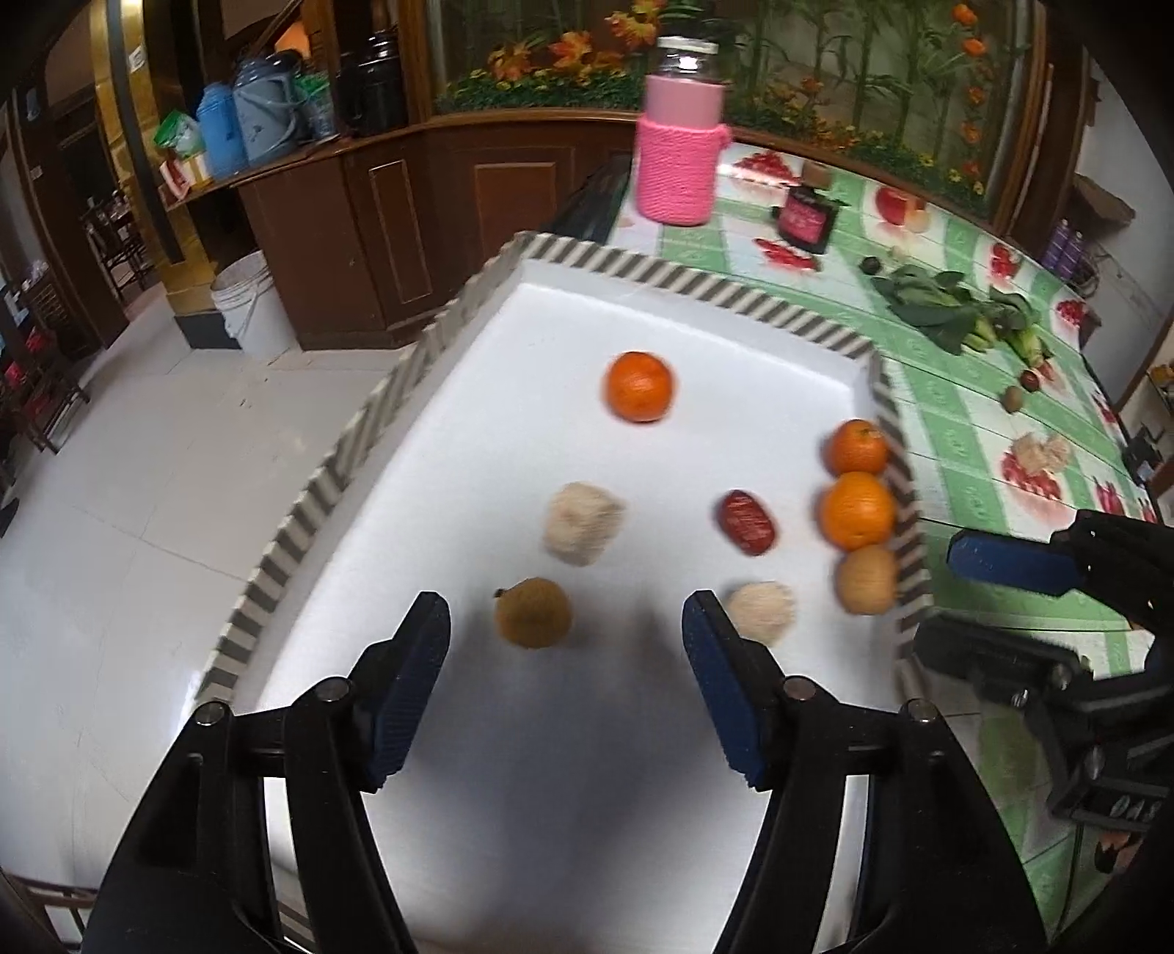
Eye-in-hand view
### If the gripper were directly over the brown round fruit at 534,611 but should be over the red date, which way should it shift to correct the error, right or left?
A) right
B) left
A

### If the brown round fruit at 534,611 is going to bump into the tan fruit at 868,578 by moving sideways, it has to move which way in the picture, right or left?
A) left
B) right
B

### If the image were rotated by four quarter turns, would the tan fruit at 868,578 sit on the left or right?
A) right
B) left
A

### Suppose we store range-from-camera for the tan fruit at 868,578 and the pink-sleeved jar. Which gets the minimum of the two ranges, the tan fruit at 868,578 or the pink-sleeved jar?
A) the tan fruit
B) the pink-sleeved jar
A

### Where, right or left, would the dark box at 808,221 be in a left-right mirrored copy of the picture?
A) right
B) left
B

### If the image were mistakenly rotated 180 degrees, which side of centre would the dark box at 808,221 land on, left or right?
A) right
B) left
B

